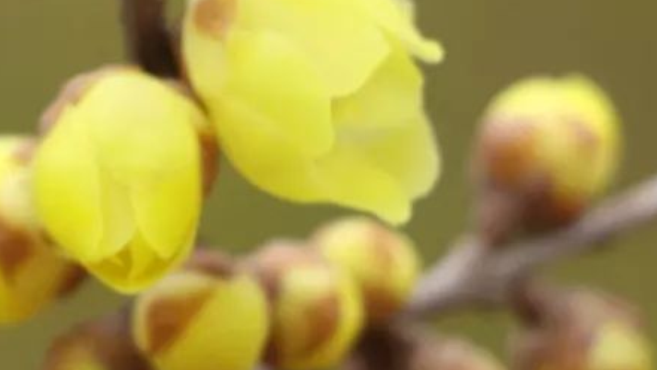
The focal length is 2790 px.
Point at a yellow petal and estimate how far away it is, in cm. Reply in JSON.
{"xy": [273, 117], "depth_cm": 16.4}
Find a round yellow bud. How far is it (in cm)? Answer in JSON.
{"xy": [122, 173], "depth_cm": 16.2}
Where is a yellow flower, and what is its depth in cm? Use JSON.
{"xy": [315, 69], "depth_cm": 16.4}
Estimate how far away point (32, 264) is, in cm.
17.7
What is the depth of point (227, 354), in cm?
17.5
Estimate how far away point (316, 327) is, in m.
0.180
